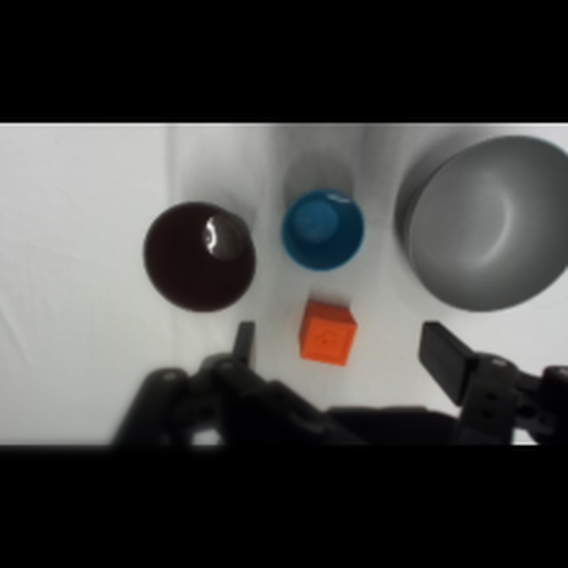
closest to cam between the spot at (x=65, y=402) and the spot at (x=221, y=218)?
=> The spot at (x=221, y=218) is closest.
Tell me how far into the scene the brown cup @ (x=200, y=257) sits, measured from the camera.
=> It's about 35.5 cm away.
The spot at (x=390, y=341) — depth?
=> 40.5 cm.
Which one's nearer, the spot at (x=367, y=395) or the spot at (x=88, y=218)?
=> Going with the spot at (x=88, y=218).
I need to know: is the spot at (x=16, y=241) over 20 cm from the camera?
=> Yes.
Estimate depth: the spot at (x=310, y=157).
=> It's about 34.5 cm away.
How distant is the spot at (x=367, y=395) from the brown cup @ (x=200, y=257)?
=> Close to 29.1 cm.
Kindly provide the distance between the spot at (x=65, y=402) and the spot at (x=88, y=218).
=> Straight line: 27.4 cm.
